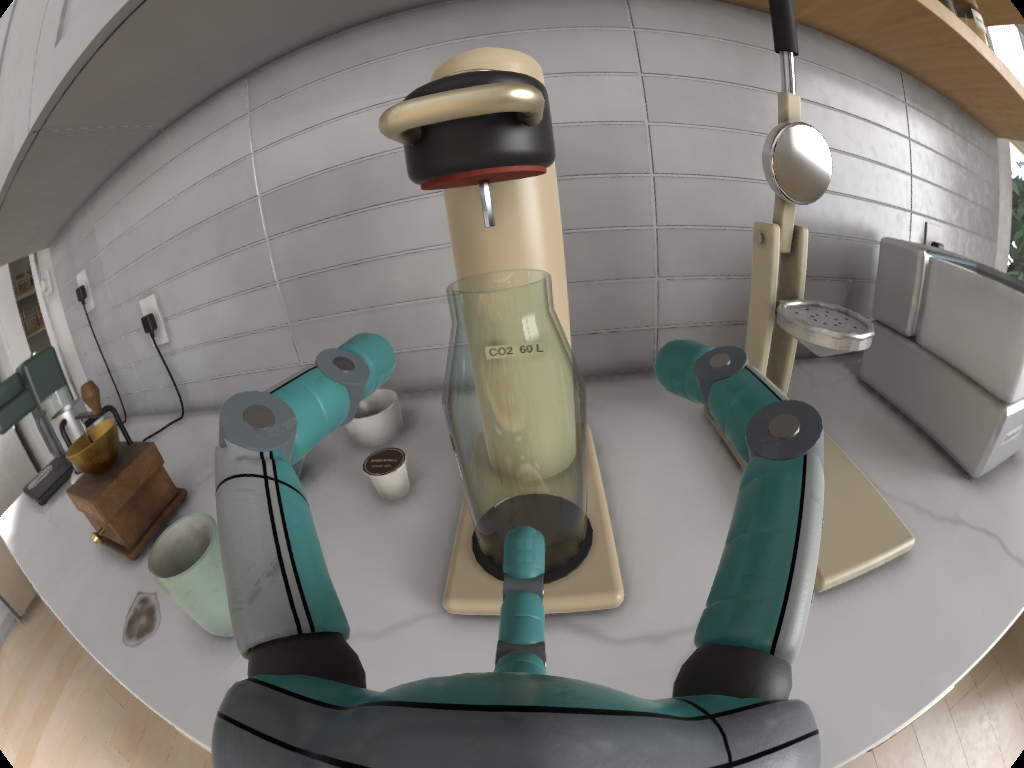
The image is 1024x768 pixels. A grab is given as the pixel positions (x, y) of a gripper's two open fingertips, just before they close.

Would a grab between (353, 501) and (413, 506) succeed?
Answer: No

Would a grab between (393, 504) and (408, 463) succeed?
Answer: Yes

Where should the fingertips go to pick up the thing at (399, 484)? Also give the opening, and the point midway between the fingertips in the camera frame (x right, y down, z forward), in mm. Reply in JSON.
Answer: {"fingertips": [[363, 493], [421, 471]], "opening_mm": 71, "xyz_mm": [-134, 111, 402]}

